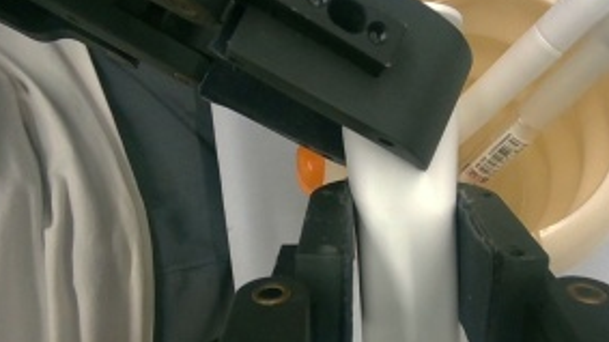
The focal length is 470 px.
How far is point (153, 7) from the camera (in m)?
0.101
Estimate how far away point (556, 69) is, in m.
0.136
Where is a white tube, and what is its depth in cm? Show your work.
Position in the image: (401, 194)
Edge pixels: (363, 286), (456, 283)
Span in the image = sqrt((456 - 363)**2 + (286 - 283)**2) = 93 px
Physical span ~ 1.8 cm
Distance = focal length * physical span / span in the image = 470 * 1.8 / 93 = 9.1 cm
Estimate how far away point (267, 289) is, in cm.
7.2
